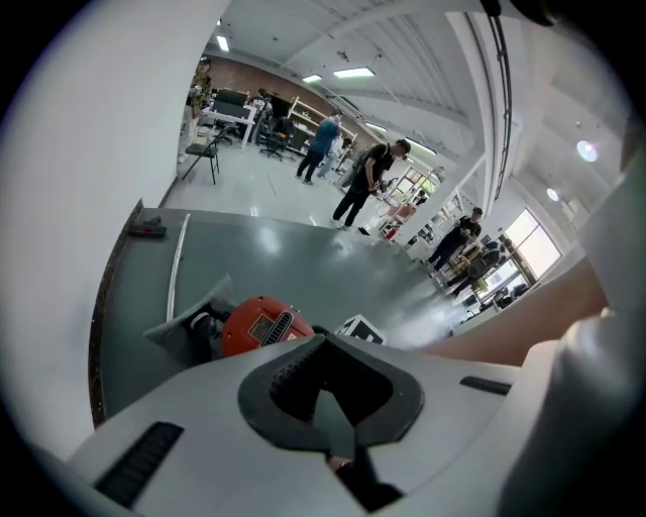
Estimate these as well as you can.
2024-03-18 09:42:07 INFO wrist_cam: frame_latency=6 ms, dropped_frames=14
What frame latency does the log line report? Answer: The log line reports a frame latency of 6 ms.
Along the viewing direction, how far away is point 239,217? In centimeters, please. Answer: 114.0
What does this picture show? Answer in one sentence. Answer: It shows a fisheye view of a bright indoor workspace, with pale robot or gripper parts in the foreground and several people standing further back.
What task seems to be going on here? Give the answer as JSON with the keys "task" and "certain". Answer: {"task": "unclear; the gripper does not appear to be holding anything, and people are standing in a workspace behind it", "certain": false}
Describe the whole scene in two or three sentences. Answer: The view is a tilted, wide-angle look across a large room with a white wall on the left, a grey-green floor area and a lighter floor beyond it. A red rounded device and a grey bag-like item lie near the pale hardware in the foreground. Further back there are people, desks, chairs and shelves, with ceiling lights above and a bright window on the right.
